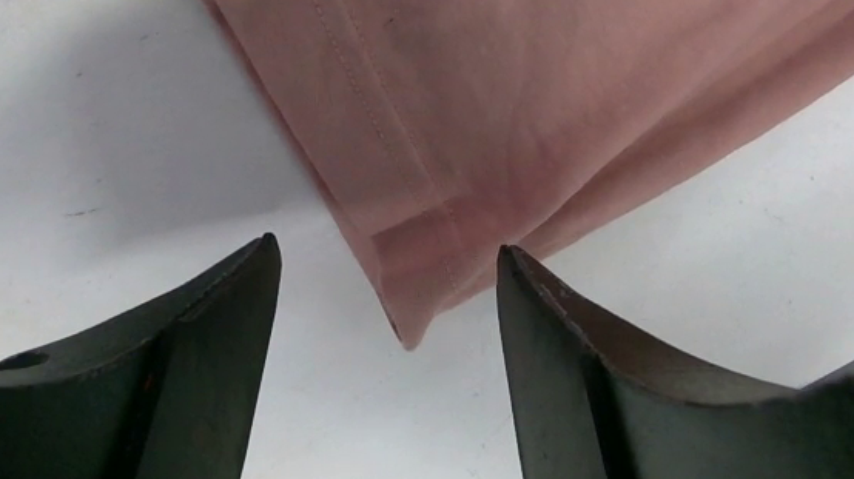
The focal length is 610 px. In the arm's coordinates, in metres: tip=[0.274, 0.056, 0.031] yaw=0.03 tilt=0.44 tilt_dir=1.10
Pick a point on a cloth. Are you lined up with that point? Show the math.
Cloth: pixel (507, 19)
Going straight down, the gripper lands at: (372, 209)
Error right in the picture: about 0.036 m
Error up in the picture: about 0.051 m
Picture right, in the arm's axes = (cos(yaw), sin(yaw)) = (cos(0.03), sin(0.03)) = (1.000, 0.030)
Picture up, in the arm's axes = (-sin(yaw), cos(yaw)) = (-0.030, 1.000)
Move = error right * picture right + error up * picture up = 0.036 * (1.000, 0.030) + 0.051 * (-0.030, 1.000) = (0.034, 0.052) m
Target = tip + move = (0.274, 0.056) + (0.034, 0.052) = (0.308, 0.108) m
Length of the move = sqrt(0.034^2 + 0.052^2) = 0.062 m
Lined up (within 0.02 m)? 0.062 >= 0.02, so no
